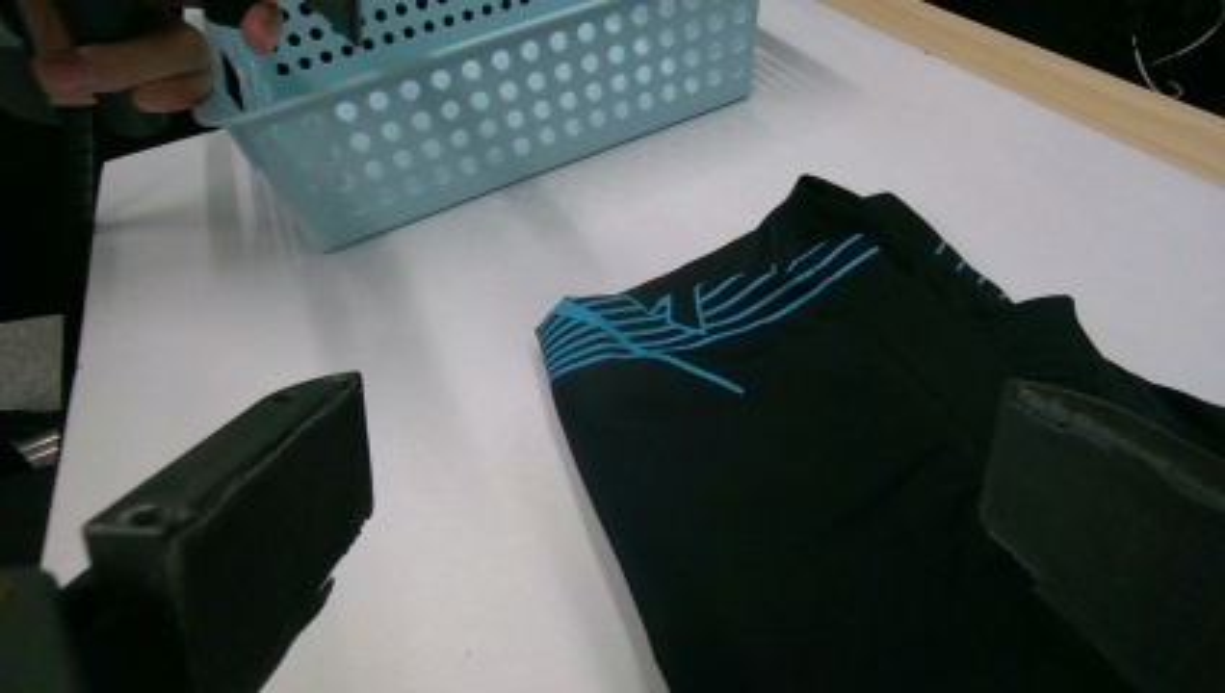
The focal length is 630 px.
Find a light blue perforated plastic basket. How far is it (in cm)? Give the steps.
Location: (486, 90)
Endpoints: (221, 125), (665, 125)
Size in pixels = 665 - 221 = 444 px
Actual size ≈ 22.4 cm
Depth = focal length * actual size / size in pixels = 630 * 22.4 / 444 = 31.8 cm
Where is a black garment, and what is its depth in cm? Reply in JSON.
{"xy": [781, 382], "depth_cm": 22.1}
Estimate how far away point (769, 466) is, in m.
0.20
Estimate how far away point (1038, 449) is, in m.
0.08
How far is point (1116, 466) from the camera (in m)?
0.07
